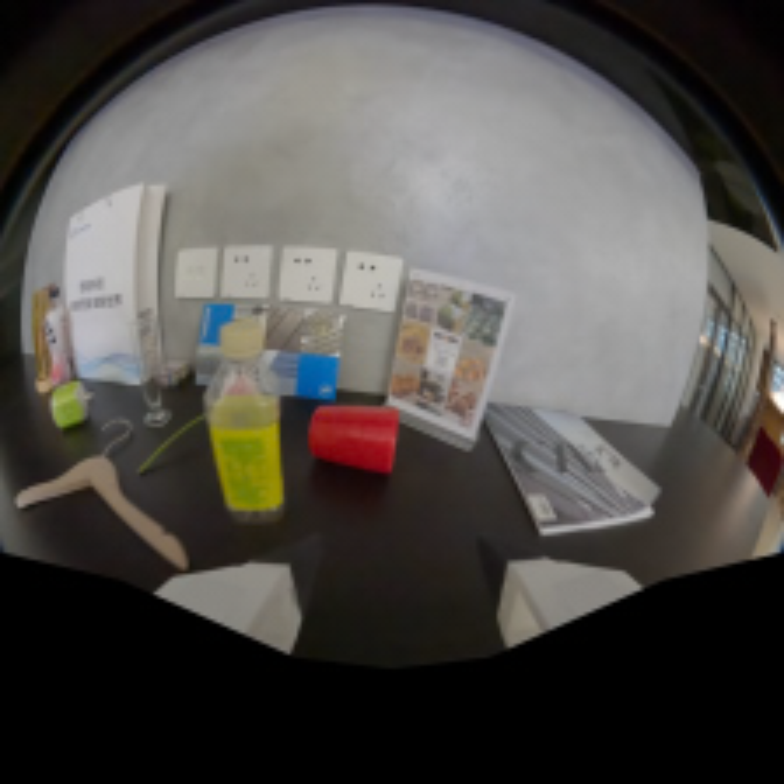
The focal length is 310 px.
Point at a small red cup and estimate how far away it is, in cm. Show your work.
Position in the image: (358, 435)
Opposite edges: (309, 439), (393, 439)
Size in pixels = 393 − 309 = 84 px
True size ≈ 9.0 cm
Distance from the camera = focal length × true size / size in pixels = 310 × 9.0 / 84 = 33.2 cm
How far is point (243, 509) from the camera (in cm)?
22.6
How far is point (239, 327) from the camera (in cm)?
18.7
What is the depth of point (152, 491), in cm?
22.9
